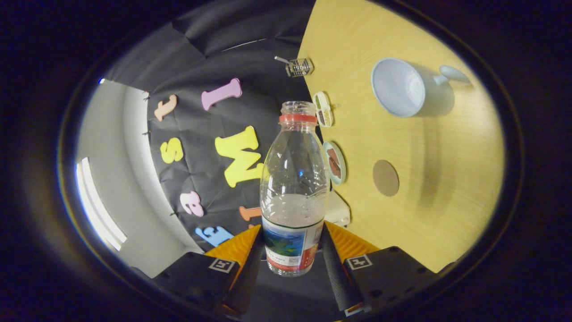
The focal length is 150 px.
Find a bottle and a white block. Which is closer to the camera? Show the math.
Bottle: pixel (293, 187), depth ≈ 10.4 cm
White block: pixel (339, 210), depth ≈ 57.1 cm
Comparison: 10.4 < 57.1
Answer: bottle
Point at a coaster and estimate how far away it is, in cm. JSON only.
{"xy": [386, 178], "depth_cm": 33.9}
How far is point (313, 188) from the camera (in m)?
0.105
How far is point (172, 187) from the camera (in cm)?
95.4
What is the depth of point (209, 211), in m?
0.983
